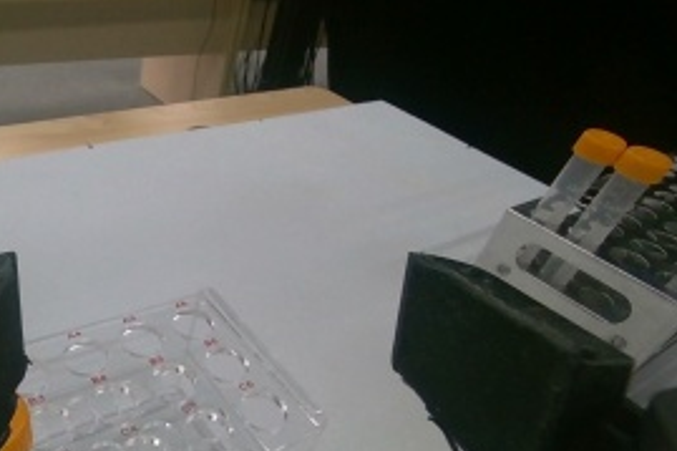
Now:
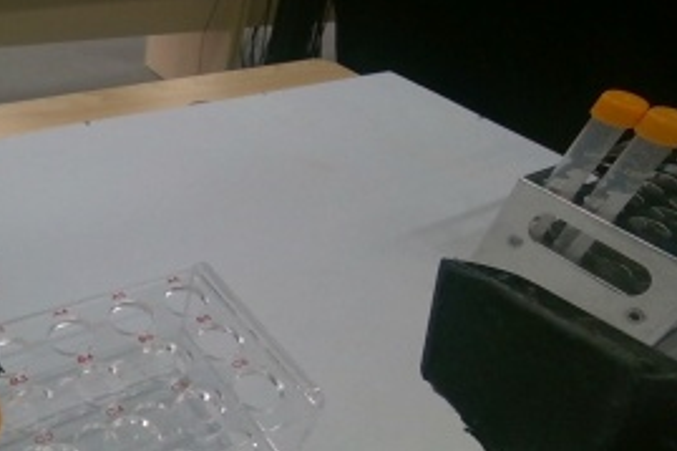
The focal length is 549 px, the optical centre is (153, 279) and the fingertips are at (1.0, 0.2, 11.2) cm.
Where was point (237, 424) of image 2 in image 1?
[243, 444]
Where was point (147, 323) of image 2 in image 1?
[156, 346]
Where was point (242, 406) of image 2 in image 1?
[248, 427]
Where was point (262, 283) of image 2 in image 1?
[262, 306]
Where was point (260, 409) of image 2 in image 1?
[265, 430]
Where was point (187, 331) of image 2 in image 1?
[193, 353]
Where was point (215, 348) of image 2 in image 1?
[221, 371]
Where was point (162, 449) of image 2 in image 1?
out of view
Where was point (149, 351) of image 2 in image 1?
[159, 373]
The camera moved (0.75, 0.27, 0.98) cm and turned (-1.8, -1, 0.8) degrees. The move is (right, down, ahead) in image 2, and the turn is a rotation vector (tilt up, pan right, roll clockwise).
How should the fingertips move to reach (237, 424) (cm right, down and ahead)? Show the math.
In image 1: (243, 444)
Lens distortion: small
Without the rotation = (243, 444) rotated by (1.8, 1, -0.8) degrees = (254, 425)
Disparity in x = 254 - 237 = 17 px
Pixels from centre = 254 - 153 = 101 px
Depth = (focal length × move right - pixels from centre × move ahead) / disparity = (549 × 0.75 - 101 × 0.98) / 17 = (411.75 - 98.98) / 17 = 312.77 / 17 = 18.4 cm
Right of the camera = (x - centre x) × depth / focal length = (237 - 153) × 18.4 / 549 = 2.8 cm
Down from the camera = (y - centre y) × depth / focal length = (424 - 279) × 18.4 / 549 = 4.9 cm
From the fingertips = (right, down, depth) - fingertips = (2.8, 4.9, 18.4) - (1.0, 0.2, 11.2) = (1.8, 4.7, 7.2) cm
Between the fingers? no
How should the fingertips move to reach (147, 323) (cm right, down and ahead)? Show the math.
In image 1: (156, 346)
Lens distortion: small
Without the rotation = (156, 346) rotated by (1.8, 1, -0.8) degrees = (166, 328)
Disparity in x = 166 - 147 = 19 px
Pixels from centre = 166 - 153 = 13 px
Depth = (focal length × move right - pixels from centre × move ahead) / disparity = (549 × 0.75 - 13 × 0.98) / 19 = (411.75 - 12.74) / 19 = 399.01 / 19 = 21.0 cm
Right of the camera = (x - centre x) × depth / focal length = (147 - 153) × 21.0 / 549 = -0.2 cm
Down from the camera = (y - centre y) × depth / focal length = (323 - 279) × 21.0 / 549 = 1.7 cm
From the fingertips = (right, down, depth) - fingertips = (-0.2, 1.7, 21.0) - (1.0, 0.2, 11.2) = (-1.2, 1.5, 9.8) cm
Between the fingers? no
